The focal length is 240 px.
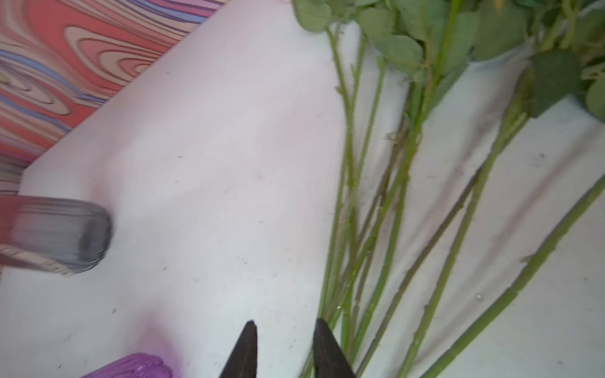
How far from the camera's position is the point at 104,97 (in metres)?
0.497

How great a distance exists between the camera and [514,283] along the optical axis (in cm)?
16.8

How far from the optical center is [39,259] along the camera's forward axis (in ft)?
0.902

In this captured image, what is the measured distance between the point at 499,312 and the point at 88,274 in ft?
1.643

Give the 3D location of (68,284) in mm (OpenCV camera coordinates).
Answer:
(-388, 148, 354)

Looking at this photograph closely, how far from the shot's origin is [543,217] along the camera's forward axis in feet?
0.567

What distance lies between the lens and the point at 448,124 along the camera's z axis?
0.211 m

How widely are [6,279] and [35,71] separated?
41.2cm

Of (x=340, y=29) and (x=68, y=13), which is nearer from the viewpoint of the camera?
(x=340, y=29)

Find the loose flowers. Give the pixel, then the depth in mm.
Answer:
[382, 216], 207 mm

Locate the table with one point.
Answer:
(212, 151)

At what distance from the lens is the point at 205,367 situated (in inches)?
8.99

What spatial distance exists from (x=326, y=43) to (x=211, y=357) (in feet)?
1.126

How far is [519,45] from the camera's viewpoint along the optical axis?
0.208m

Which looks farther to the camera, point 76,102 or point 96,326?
point 76,102

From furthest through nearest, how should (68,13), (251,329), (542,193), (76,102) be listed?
1. (76,102)
2. (68,13)
3. (542,193)
4. (251,329)

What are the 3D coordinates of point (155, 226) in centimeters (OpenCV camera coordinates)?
(-20.5, 4.8, 31.1)

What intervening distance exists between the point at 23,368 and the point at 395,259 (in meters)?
0.602

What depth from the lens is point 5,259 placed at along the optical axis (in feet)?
0.826
